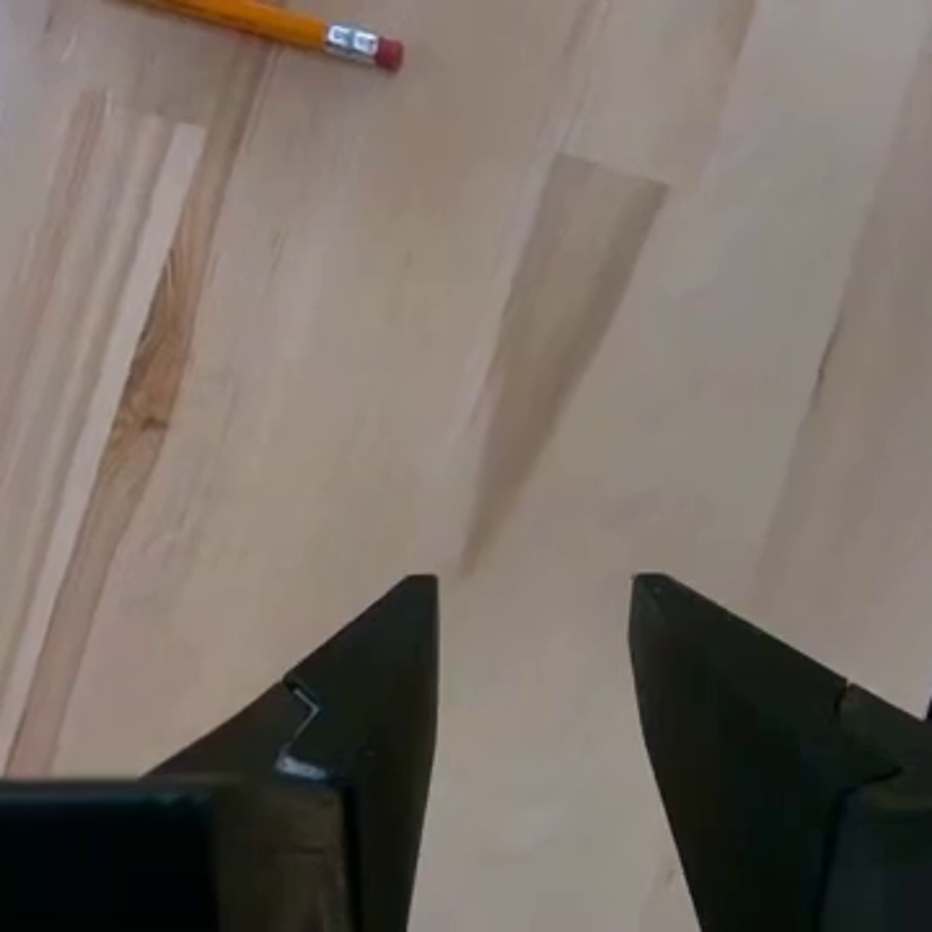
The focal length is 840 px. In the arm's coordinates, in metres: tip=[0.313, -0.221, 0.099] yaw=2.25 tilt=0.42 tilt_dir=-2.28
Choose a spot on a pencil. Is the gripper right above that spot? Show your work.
Pencil: at (345, 40)
Where the gripper would land: (549, 573)
Error right in the picture ≈ -0.053 m
Error up in the picture ≈ 0.140 m
Picture right, in the arm's axes = (cos(yaw), sin(yaw)) = (cos(2.25), sin(2.25)) = (-0.628, 0.778)
Picture up, in the arm's axes = (-sin(yaw), cos(yaw)) = (-0.778, -0.628)
Move = error right × picture right + error up × picture up = -0.053 × (-0.628, 0.778) + 0.140 × (-0.778, -0.628) = (-0.076, -0.129) m
New position = tip + move = (0.313, -0.221) + (-0.076, -0.129) = (0.237, -0.350) m
Distance to move = √((-0.076)² + (-0.129)²) = 0.150 m
Lined up (within 0.02 m)? 0.150 ≥ 0.02, so no
